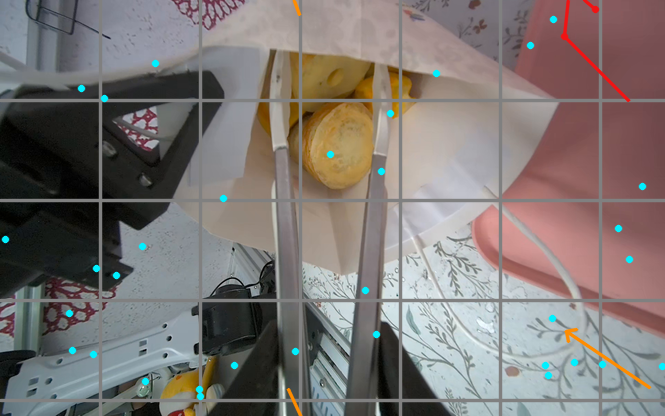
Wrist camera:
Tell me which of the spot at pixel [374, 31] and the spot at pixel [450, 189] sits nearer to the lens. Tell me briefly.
That's the spot at pixel [374, 31].
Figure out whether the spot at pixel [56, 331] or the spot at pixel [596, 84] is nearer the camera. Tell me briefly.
Going with the spot at pixel [596, 84].
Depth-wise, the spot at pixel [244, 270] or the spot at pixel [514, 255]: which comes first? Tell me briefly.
It looks like the spot at pixel [514, 255] is nearer.
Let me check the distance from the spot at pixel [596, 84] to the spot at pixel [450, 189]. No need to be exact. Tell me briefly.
Approximately 5 inches.
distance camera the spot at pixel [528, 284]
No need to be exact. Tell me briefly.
Somewhere near 8 inches.
